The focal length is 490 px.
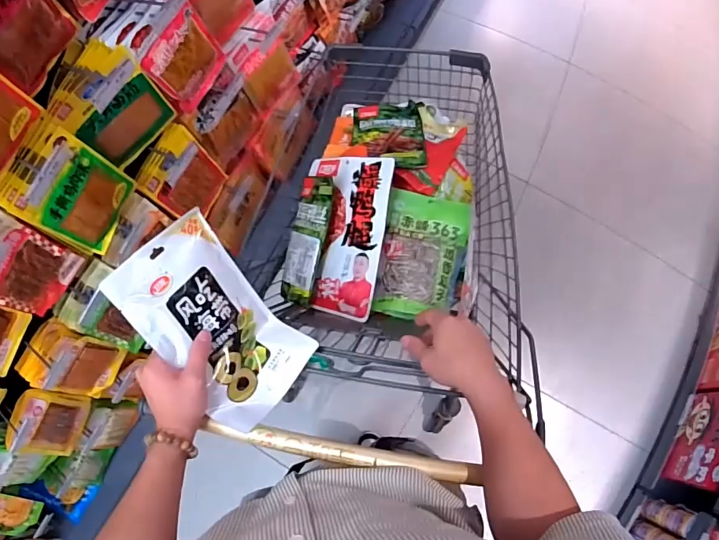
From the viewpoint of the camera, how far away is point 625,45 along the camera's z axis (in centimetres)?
176.6

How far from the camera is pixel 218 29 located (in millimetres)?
953

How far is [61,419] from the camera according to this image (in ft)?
3.307

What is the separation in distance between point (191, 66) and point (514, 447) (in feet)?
2.941

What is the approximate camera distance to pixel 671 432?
4.269ft

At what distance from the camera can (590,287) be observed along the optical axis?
1.425 m

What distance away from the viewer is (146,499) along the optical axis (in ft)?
1.415

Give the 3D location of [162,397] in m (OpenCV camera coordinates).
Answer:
(-0.215, 0.146, 0.498)

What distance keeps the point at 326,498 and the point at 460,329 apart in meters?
0.246

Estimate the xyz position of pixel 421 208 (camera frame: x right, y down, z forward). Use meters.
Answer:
(0.128, -0.123, 0.987)

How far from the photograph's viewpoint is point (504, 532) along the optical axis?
433 mm

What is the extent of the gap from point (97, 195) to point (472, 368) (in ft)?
2.421

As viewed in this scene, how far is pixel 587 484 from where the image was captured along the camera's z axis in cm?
132.5

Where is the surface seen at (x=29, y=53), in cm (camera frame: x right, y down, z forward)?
(-51.8, -35.9, 59.3)

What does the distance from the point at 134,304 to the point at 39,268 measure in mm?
438

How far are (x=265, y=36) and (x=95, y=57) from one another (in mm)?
441

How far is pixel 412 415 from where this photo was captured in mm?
1447
